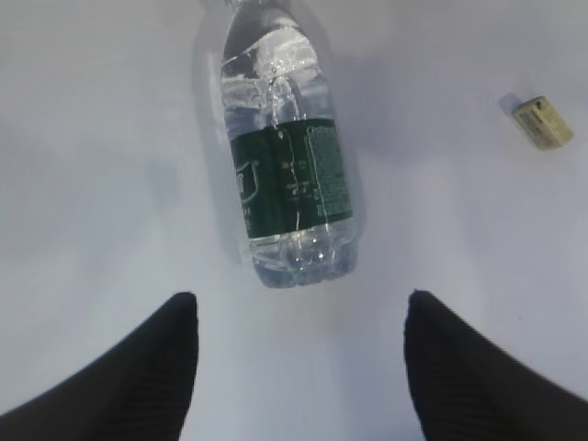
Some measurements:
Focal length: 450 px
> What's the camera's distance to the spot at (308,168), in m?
about 0.226 meters
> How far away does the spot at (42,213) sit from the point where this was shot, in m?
about 0.271 meters
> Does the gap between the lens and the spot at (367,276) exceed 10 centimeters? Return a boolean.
true
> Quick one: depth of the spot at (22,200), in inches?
about 10.6 inches
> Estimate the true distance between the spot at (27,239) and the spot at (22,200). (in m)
about 0.023 meters
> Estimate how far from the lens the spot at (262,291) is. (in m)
about 0.281 meters
